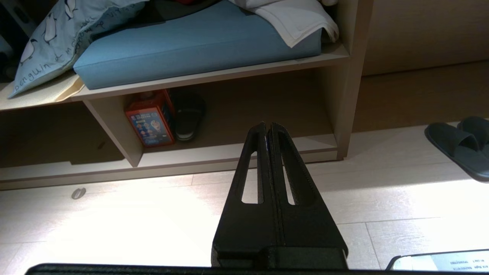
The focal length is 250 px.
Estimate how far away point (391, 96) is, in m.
1.12
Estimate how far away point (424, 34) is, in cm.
110.3
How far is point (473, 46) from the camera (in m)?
1.13
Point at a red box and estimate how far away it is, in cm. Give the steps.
Position in the image: (150, 112)
Endpoints: (130, 122), (173, 115)
Size in pixels = sqrt((173 - 130)**2 + (122 - 115)**2) = 44 px
True size ~ 16.9 cm
Distance = focal length * true size / size in pixels = 250 * 16.9 / 44 = 96.0 cm
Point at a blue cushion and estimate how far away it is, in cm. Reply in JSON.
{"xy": [221, 38], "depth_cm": 67.7}
